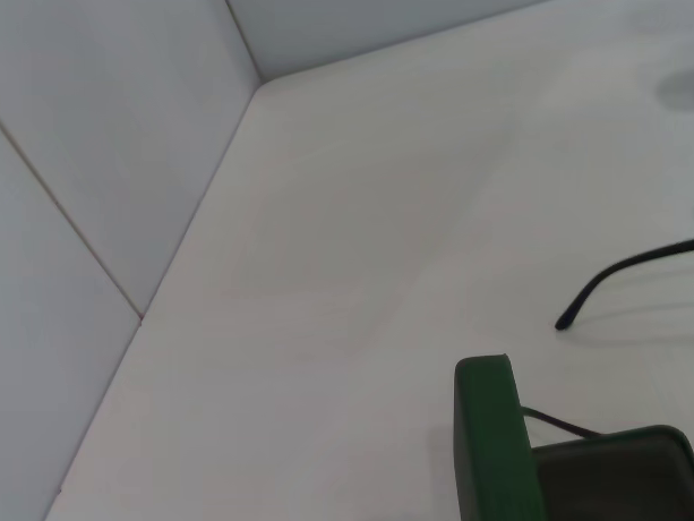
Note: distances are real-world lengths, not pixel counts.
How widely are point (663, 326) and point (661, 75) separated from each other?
256mm

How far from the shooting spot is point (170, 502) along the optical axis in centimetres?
37.0

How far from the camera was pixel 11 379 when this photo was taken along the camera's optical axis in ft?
1.243

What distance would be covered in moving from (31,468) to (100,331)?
0.331 feet

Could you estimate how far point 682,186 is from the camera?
0.422 meters

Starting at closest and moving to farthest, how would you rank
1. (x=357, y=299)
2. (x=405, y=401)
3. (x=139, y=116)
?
(x=405, y=401) → (x=357, y=299) → (x=139, y=116)

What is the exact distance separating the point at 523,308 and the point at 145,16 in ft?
1.284

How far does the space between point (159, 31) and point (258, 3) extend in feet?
0.523

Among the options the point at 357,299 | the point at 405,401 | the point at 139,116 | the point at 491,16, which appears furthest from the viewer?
the point at 491,16

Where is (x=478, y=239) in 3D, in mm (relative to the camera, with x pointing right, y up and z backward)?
(85, 14, -449)

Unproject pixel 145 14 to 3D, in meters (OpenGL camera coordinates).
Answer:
(-0.165, 0.202, -0.569)

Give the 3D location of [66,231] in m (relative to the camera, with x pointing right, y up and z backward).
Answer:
(-0.177, 0.018, -0.436)

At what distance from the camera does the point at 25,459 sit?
1.254 feet

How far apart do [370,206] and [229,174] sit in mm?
177

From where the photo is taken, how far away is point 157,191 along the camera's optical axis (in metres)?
0.551

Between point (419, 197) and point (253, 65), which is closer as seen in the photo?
point (419, 197)

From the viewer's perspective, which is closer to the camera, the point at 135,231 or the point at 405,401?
the point at 405,401

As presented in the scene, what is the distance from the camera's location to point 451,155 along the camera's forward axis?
539mm

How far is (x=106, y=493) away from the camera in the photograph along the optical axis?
39.0 cm

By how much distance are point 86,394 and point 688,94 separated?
1.496 feet

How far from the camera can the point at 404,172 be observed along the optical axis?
1.781 feet

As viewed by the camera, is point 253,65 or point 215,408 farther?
point 253,65

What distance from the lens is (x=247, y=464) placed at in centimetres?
37.1
